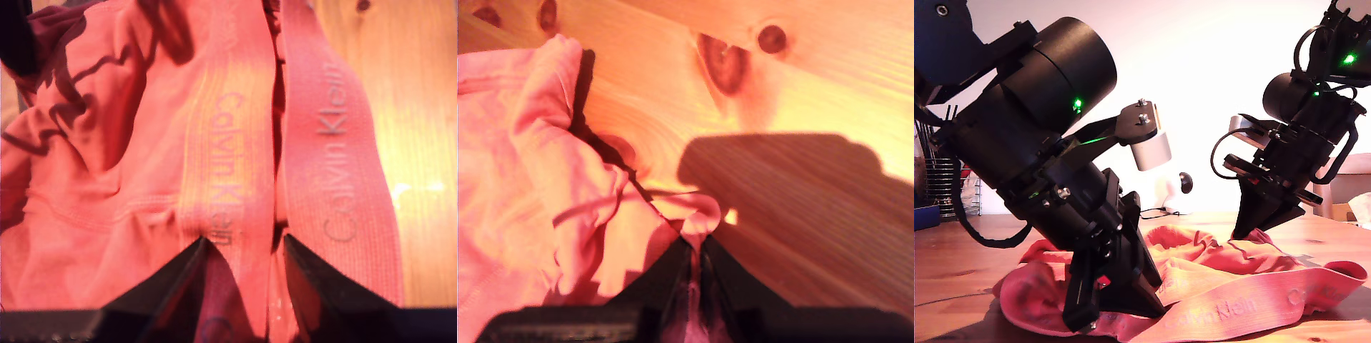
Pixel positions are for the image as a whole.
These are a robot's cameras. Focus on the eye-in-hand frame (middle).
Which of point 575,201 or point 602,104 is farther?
point 602,104

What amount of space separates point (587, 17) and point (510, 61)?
55mm

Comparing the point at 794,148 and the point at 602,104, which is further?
the point at 602,104

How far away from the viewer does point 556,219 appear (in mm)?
151

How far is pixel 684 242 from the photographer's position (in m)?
0.117

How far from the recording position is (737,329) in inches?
2.75

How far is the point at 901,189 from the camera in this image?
13.9 cm

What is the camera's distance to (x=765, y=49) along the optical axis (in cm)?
16.7

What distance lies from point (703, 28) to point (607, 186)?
0.101 m

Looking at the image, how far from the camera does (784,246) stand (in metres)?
0.151

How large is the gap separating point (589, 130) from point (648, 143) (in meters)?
0.041

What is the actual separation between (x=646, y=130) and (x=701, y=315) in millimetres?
104

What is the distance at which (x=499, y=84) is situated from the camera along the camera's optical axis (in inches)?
7.68

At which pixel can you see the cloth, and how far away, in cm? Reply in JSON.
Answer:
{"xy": [515, 179], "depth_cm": 18.2}

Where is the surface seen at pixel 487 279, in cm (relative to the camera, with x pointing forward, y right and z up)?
(17.5, -10.9, -5.8)

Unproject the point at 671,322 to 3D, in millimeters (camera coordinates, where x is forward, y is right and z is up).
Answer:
(85, -5, -39)

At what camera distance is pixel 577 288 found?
15.4cm

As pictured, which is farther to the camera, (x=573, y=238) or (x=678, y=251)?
(x=573, y=238)
